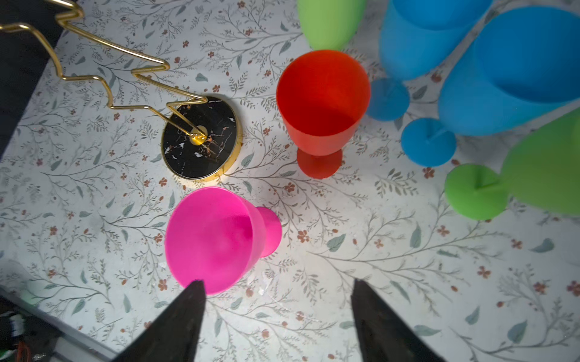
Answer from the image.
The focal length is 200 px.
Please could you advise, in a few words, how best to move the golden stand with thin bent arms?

Hold it steadily by its base.

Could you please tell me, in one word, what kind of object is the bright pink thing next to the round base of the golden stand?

Goblet

What direction, left or right, puts the gripper in line with the rack at column 201, row 138? Return JSON.

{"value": "left"}

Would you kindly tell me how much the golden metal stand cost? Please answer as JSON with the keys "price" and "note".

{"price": null, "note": "The price can't be told from the photo."}

